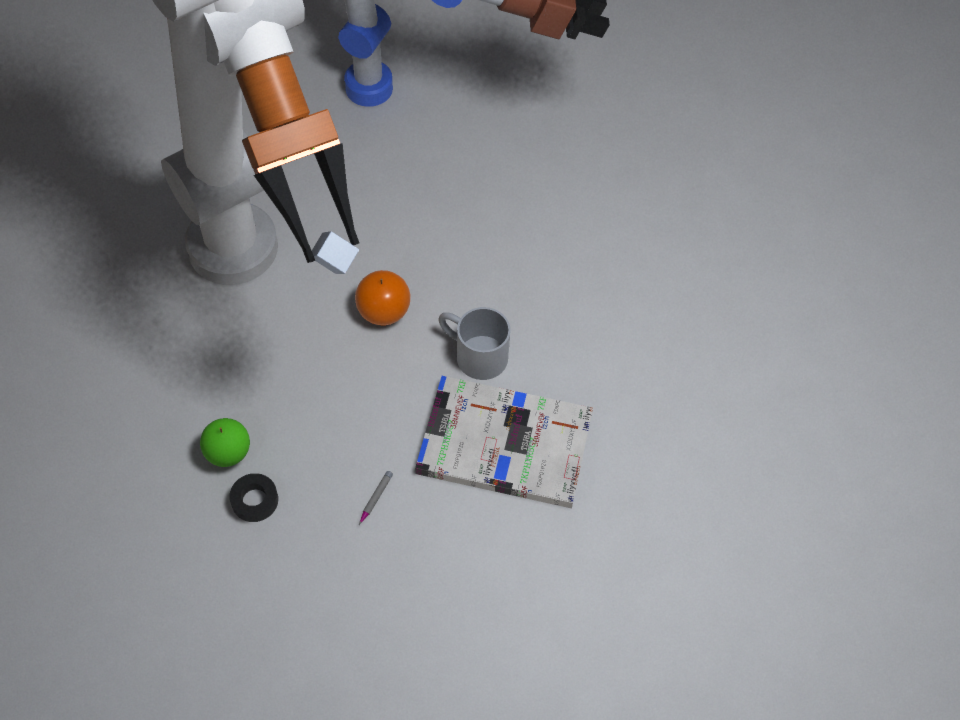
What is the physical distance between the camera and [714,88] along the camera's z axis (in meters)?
2.10

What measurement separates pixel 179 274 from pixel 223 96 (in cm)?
43.4

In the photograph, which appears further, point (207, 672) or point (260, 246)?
point (260, 246)

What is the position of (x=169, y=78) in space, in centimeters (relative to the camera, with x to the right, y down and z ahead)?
(-50.2, -45.5, 208.2)

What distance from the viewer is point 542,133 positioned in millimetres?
2041

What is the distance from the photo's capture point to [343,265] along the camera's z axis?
4.791 feet

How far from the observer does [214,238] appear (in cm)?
182.8

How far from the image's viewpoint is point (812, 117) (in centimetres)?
207.1

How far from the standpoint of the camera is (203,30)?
1.39 metres

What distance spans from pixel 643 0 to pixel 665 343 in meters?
0.69

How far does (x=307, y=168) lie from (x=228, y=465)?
1.731 feet

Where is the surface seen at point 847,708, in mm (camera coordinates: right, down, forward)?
(451, 428, 1581)

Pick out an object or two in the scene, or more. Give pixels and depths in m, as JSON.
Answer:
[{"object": "block", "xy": [334, 252], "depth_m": 1.456}, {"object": "pen", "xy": [376, 495], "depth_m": 1.702}]

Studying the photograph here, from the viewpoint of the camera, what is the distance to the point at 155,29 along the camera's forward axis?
7.009 feet

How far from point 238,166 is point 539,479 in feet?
1.89

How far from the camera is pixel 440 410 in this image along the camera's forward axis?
5.774 ft

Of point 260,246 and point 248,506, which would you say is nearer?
point 248,506

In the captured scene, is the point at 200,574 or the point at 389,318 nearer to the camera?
the point at 200,574
